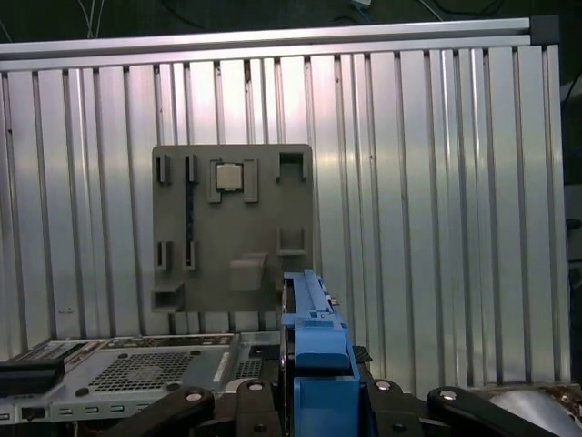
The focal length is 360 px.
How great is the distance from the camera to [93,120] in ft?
1.548

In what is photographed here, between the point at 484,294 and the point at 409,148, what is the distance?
22.1 cm

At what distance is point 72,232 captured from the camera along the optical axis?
474mm

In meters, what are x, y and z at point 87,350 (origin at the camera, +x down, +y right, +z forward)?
(0.151, -0.241, 0.426)

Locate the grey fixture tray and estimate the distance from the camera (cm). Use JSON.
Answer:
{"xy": [233, 228], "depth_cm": 46.8}

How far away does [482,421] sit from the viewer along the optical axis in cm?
9.9

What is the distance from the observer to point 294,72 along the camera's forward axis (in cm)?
47.4

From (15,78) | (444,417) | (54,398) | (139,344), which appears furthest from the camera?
(15,78)

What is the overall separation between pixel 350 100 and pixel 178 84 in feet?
0.749

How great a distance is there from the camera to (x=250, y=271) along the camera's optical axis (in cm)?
33.2

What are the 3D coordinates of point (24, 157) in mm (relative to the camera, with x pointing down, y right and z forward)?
(-89, -352, 472)

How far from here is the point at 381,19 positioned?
1307 mm

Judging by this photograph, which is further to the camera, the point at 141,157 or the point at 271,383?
the point at 141,157

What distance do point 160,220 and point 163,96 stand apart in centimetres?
16.5

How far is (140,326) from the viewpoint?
0.477 m

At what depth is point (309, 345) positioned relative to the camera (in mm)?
124

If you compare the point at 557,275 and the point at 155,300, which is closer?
the point at 155,300

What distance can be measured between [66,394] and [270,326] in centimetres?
23.9
